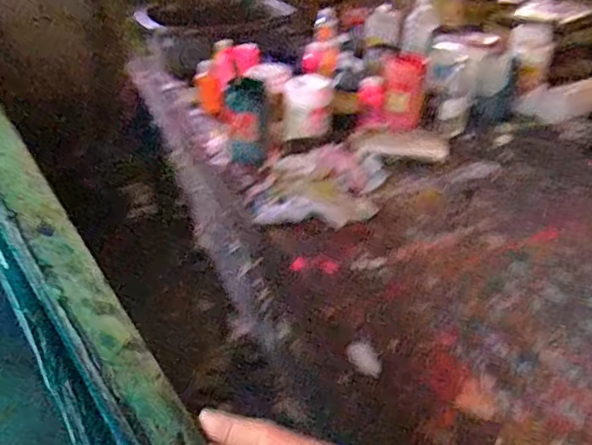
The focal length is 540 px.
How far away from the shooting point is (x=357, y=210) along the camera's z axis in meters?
1.040

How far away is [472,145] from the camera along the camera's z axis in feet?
4.186

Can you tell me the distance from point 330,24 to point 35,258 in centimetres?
143.4

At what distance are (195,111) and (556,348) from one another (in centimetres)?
106.7

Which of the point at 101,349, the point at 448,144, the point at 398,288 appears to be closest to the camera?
the point at 101,349

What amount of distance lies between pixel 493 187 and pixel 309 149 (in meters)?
0.396

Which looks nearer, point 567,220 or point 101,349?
point 101,349

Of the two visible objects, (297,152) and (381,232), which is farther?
(297,152)

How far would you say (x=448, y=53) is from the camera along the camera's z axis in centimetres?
154.0

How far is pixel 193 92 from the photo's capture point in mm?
1503

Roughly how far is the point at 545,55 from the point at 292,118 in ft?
2.612

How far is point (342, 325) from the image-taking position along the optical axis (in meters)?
0.772

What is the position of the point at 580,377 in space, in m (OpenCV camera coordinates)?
(0.369, 0.201, 0.704)

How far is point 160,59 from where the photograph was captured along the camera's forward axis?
172.9 centimetres

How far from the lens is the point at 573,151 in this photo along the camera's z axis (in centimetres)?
126.1

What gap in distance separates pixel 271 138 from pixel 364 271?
1.460ft

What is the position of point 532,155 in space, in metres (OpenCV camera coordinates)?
(0.545, -0.153, 1.245)

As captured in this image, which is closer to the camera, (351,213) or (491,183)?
(351,213)

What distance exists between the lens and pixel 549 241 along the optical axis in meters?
0.960

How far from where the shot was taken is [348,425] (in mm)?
639

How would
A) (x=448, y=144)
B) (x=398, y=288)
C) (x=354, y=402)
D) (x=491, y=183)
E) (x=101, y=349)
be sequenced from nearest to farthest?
(x=101, y=349) < (x=354, y=402) < (x=398, y=288) < (x=491, y=183) < (x=448, y=144)

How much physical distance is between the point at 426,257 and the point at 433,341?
20.0 cm

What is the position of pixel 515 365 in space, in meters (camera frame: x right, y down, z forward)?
(0.292, 0.190, 0.722)
